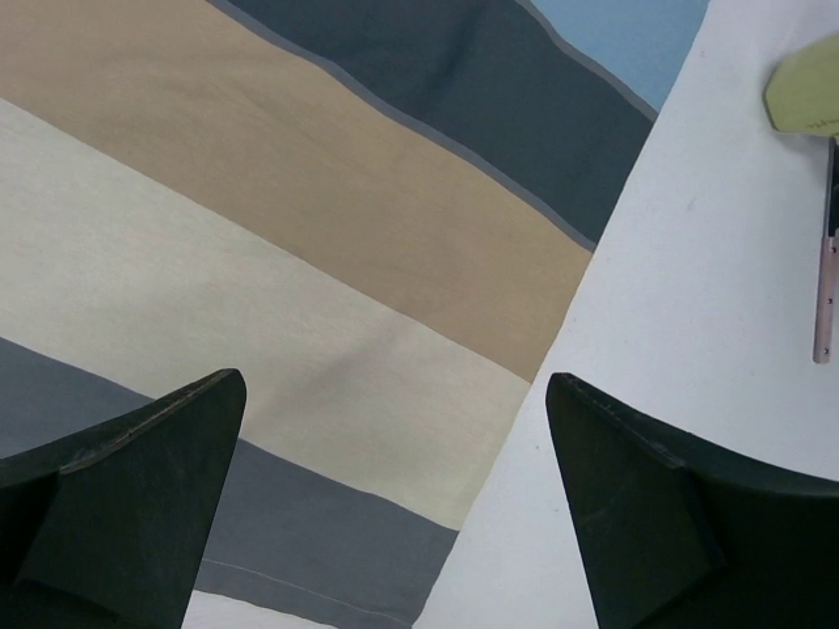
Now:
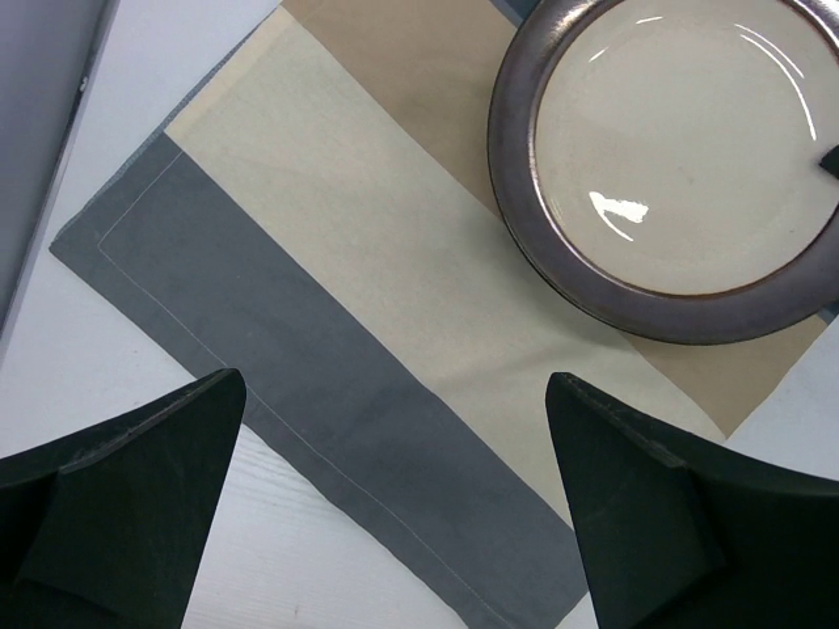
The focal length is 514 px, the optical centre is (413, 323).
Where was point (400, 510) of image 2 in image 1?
[245, 561]
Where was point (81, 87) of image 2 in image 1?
out of view
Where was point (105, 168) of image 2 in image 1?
out of view
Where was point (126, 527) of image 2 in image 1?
on the gripper
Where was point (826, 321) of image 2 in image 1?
[592, 252]
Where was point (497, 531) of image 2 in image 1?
[349, 542]
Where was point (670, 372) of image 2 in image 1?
[470, 342]
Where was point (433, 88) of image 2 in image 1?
[132, 99]
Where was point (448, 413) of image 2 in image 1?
[265, 452]
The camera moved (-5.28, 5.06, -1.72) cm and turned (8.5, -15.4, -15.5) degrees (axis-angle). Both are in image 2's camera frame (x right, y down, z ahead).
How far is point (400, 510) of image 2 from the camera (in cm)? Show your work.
Match in image 1: (245, 561)
Lens distortion: small
Without the rotation = (245, 561) rotated by (-8.5, 15.4, 15.5) degrees = (313, 603)
Disparity in y = 603 - 510 = 93 px
Pixels from centre = 603 - 323 = 280 px
Depth = (focal length · move down - pixels from centre · move ahead) / disparity = (514 · 5.06 - 280 · (-1.72)) / 93 = (2600.84 - (-481.6)) / 93 = 3082.44 / 93 = 33.1 cm
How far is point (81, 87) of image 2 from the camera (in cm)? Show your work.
Match in image 1: out of view, so can't triangulate
Estimated depth ≈ 35.2 cm
